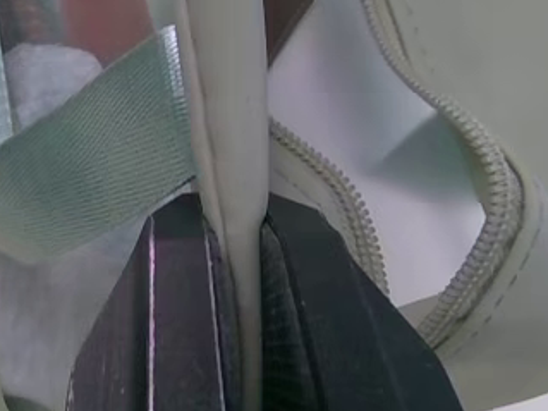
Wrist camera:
The distance from the camera to the spot at pixel (318, 296) is 7.0 cm.
The 3D distance between the spot at pixel (200, 116) and the spot at pixel (284, 291) comes to 2.4 cm.
The range from the camera to the spot at pixel (284, 291) is 7.1 cm.
Judging by eye, the spot at pixel (196, 298) is 6.7 cm from the camera.
The camera's distance to the spot at pixel (291, 153) comes out to 10.0 cm.
